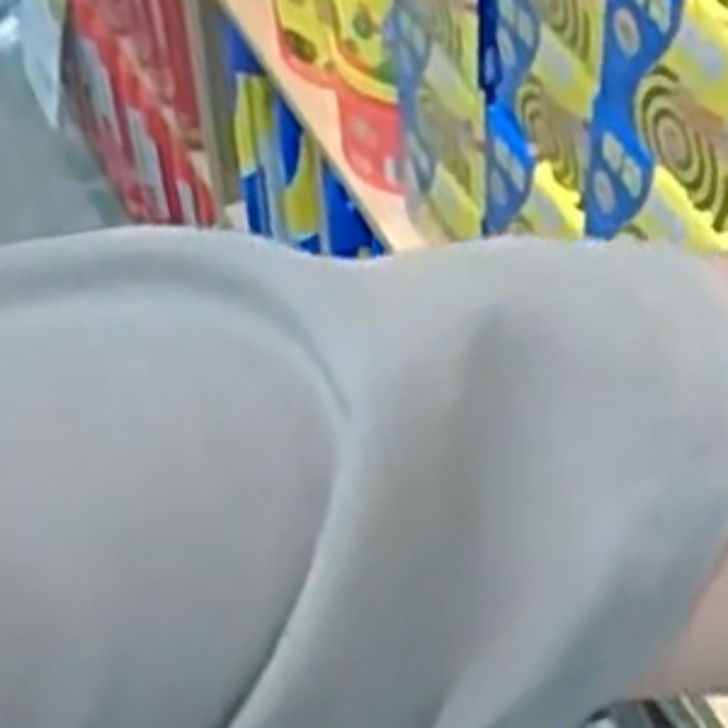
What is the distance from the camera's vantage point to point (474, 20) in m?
1.05

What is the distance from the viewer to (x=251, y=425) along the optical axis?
0.25m

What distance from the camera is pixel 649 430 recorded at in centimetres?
25.8

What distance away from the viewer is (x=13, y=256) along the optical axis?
28.1cm

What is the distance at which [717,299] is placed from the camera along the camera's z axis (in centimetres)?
27.3
